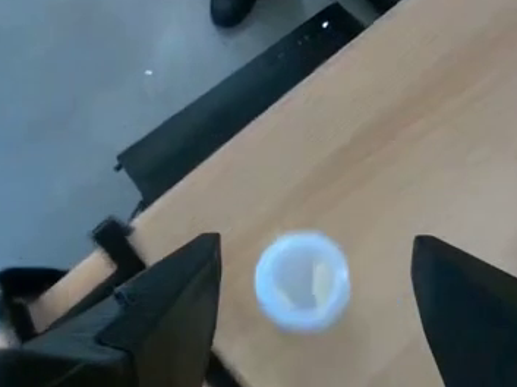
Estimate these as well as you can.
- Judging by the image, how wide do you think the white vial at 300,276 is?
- Something like 4.0 centimetres.
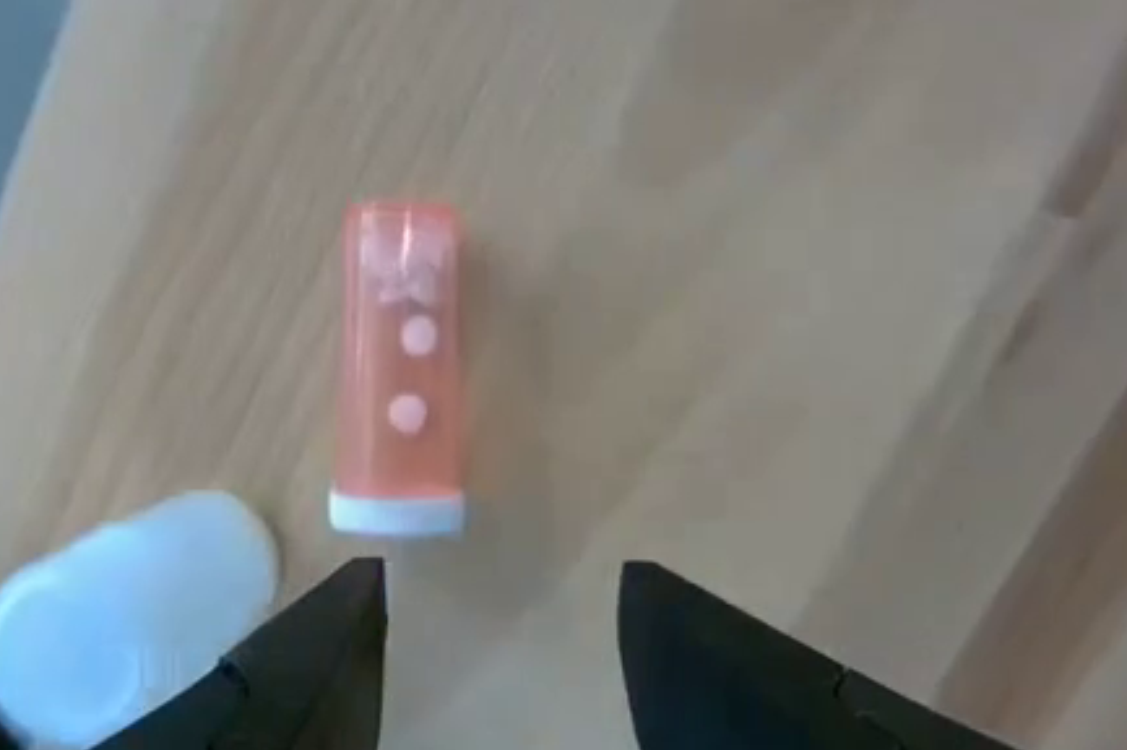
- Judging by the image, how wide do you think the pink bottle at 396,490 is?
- Something like 2.4 centimetres.
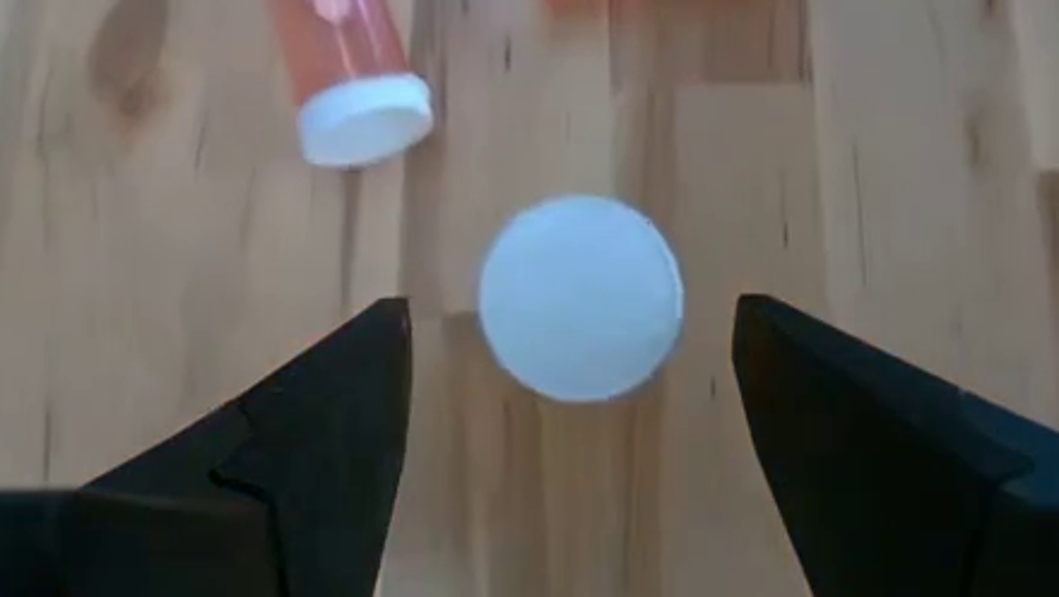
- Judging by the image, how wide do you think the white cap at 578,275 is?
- Something like 2.6 centimetres.
